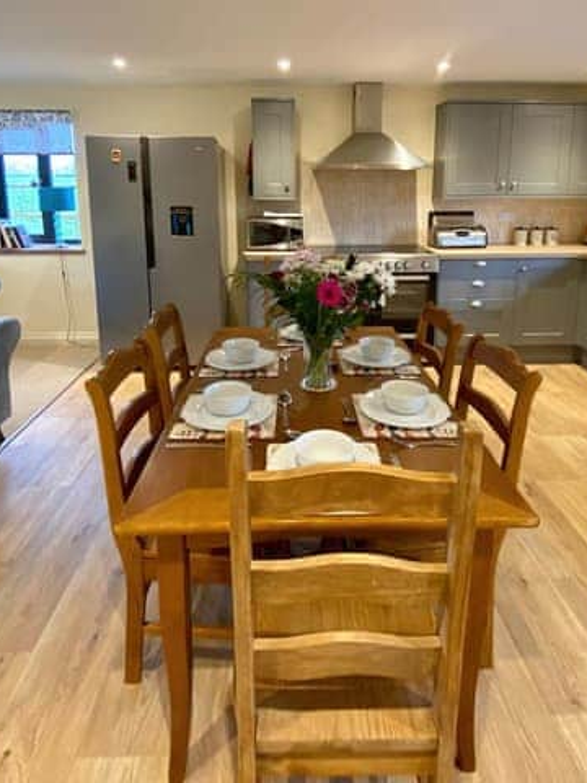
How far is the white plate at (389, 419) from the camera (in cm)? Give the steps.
Edge pixels: (356, 407), (451, 413)
Physical size ≈ 25.3 cm
Apparent size = sqrt((451 - 356)^2 + (413 - 407)^2) = 95 px
Focal length ≈ 720 px
Distance from the camera = focal length * physical size / apparent size = 720 * 25.3 / 95 = 191.7 cm
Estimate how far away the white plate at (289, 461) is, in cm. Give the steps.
Edge pixels: (265, 458), (376, 450)
Physical size ≈ 25.0 cm
Apparent size = sqrt((376 - 265)^2 + (458 - 450)^2) = 111 px
Distance from the camera = focal length * physical size / apparent size = 720 * 25.0 / 111 = 162.2 cm
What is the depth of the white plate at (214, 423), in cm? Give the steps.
Edge pixels: (179, 414), (275, 410)
Physical size ≈ 25.7 cm
Apparent size = sqrt((275 - 179)^2 + (414 - 410)^2) = 96 px
Distance from the camera = focal length * physical size / apparent size = 720 * 25.7 / 96 = 192.8 cm
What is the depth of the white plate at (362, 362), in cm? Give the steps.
Edge pixels: (338, 355), (411, 359)
Physical size ≈ 25.1 cm
Apparent size = sqrt((411 - 338)^2 + (359 - 355)^2) = 73 px
Distance from the camera = focal length * physical size / apparent size = 720 * 25.1 / 73 = 247.6 cm
